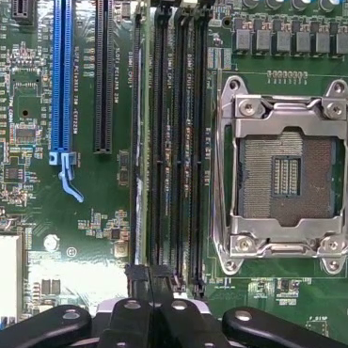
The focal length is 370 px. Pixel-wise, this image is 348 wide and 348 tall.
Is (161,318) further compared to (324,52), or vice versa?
(324,52)

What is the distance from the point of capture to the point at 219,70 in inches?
7.52

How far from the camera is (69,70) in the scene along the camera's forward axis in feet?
0.579

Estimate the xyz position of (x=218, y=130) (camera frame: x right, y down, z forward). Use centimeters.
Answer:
(2.2, -2.2, 19.2)

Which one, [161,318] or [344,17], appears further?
[344,17]

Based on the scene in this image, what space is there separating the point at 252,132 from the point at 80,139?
3.41 inches

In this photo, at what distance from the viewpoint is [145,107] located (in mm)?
187

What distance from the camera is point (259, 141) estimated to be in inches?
7.68

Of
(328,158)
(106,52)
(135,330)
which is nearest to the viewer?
(135,330)

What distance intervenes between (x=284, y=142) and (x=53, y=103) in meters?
0.118

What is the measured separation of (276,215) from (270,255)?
0.021m

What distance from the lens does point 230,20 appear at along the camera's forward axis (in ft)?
0.633

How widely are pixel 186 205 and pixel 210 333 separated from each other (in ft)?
0.330

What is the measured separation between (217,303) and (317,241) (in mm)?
61

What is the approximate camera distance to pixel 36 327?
9.1 cm

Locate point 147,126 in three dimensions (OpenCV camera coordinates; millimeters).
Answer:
(-13, -24, 187)

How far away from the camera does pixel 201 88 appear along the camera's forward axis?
19.0 centimetres

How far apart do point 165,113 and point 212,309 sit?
0.105 metres

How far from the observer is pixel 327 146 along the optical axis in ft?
0.660

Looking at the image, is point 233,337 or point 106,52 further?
point 106,52

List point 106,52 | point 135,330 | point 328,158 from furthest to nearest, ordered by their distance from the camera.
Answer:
point 328,158
point 106,52
point 135,330

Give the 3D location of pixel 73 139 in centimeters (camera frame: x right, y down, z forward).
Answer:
(-5.1, -1.7, 18.4)

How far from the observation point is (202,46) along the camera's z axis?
0.189 metres
